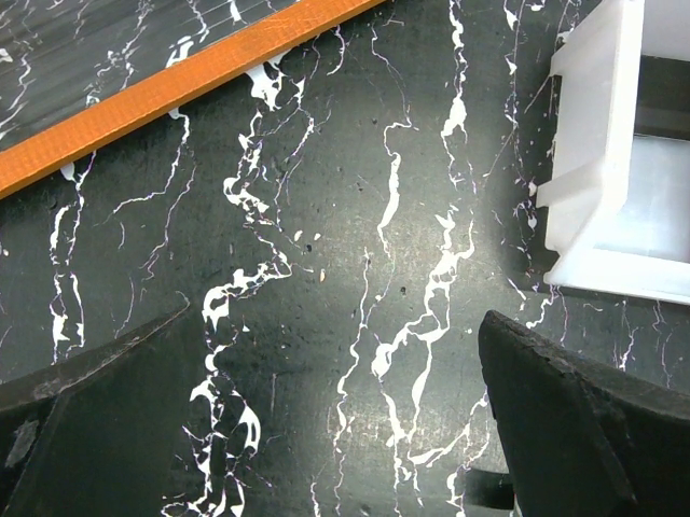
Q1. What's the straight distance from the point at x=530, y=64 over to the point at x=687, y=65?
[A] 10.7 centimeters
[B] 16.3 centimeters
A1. A

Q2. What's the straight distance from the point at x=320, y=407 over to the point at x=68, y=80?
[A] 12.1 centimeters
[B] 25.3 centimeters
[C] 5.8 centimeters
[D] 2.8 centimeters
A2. B

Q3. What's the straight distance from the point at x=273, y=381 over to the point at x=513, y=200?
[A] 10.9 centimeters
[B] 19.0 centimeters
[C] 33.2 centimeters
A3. B

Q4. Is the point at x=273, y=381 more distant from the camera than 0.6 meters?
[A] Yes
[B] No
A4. B

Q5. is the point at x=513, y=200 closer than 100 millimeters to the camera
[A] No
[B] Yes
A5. A

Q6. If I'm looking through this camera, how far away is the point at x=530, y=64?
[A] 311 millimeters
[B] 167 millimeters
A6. A

